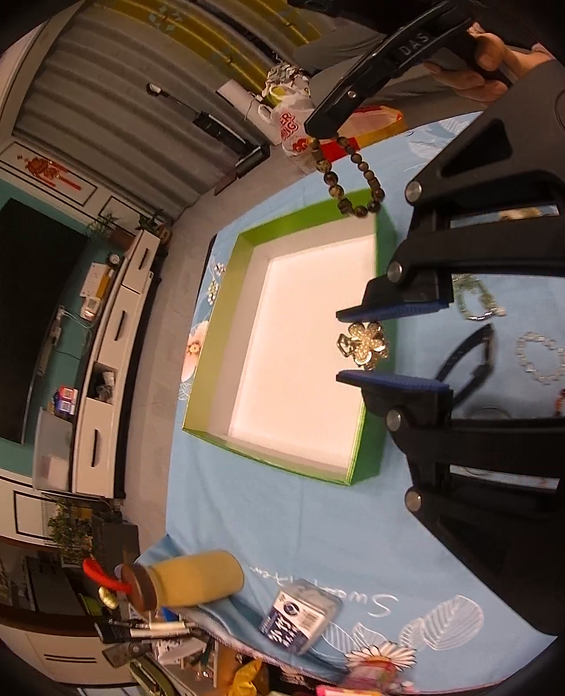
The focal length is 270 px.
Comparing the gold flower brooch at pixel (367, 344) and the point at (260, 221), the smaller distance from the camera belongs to the gold flower brooch at pixel (367, 344).
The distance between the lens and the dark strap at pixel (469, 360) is 188 mm.
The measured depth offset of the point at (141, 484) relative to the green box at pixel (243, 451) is 1022 mm.
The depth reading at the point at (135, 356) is 1712 mm.
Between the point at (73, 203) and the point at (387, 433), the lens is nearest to the point at (387, 433).
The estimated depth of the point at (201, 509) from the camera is 319 mm.
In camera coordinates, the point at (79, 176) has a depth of 1628 mm.
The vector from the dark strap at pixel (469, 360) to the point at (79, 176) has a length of 2998 mm.
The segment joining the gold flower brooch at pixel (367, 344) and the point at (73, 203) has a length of 2705 mm.
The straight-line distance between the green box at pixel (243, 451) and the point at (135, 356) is 1769 mm.
